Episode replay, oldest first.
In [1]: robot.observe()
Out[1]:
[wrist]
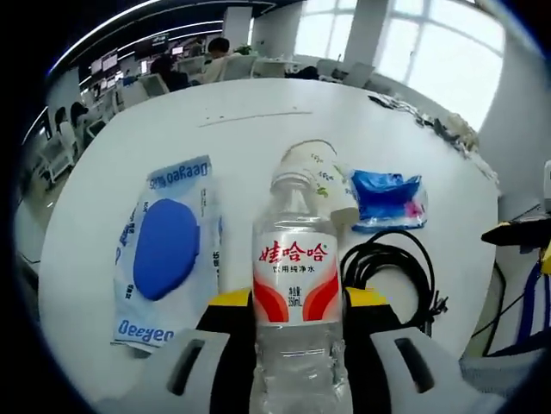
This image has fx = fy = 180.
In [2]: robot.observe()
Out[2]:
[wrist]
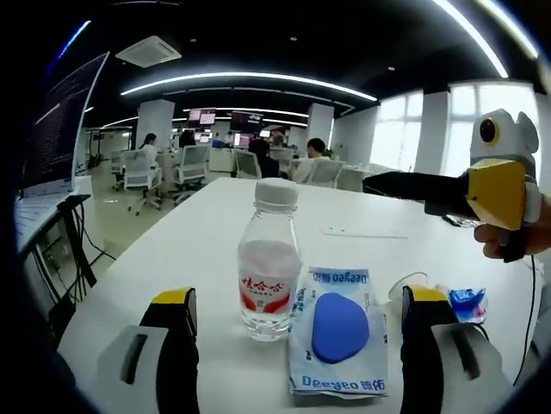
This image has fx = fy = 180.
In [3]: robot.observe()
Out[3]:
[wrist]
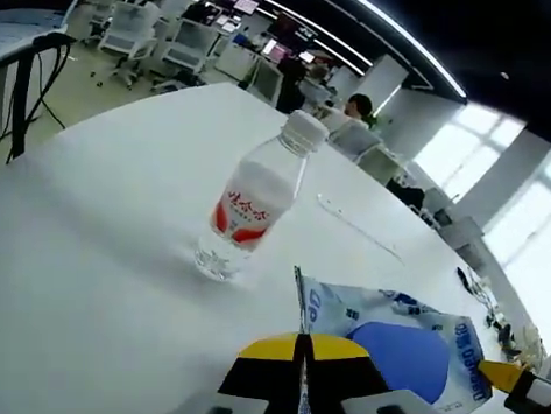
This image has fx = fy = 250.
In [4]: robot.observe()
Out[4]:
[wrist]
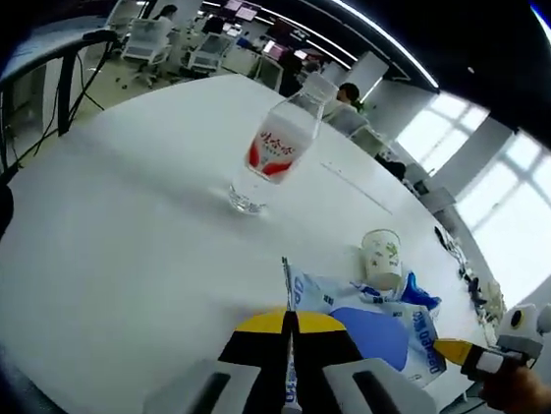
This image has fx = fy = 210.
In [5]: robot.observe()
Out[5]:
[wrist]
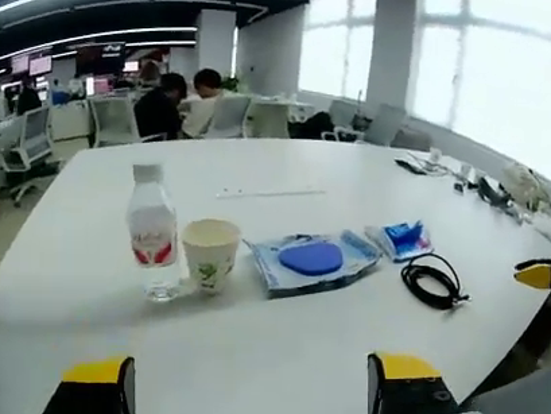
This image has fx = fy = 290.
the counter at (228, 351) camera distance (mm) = 279
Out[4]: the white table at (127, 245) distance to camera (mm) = 150
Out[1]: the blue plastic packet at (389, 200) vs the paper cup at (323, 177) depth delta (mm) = 67
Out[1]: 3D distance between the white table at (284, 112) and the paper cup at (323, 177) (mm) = 342
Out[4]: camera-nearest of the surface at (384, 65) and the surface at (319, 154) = surface at (319, 154)
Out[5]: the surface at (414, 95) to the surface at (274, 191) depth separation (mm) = 1908
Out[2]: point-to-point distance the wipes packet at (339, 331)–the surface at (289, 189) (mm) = 180
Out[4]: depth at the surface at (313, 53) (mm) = 4912
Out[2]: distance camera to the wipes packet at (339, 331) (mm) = 184
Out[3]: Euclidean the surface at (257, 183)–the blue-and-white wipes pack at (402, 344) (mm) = 163
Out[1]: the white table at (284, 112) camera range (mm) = 411
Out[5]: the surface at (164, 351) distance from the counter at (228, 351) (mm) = 70
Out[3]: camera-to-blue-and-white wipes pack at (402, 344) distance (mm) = 143
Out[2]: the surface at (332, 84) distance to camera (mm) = 3278
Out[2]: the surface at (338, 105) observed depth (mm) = 5094
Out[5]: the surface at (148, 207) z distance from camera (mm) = 275
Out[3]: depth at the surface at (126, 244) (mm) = 212
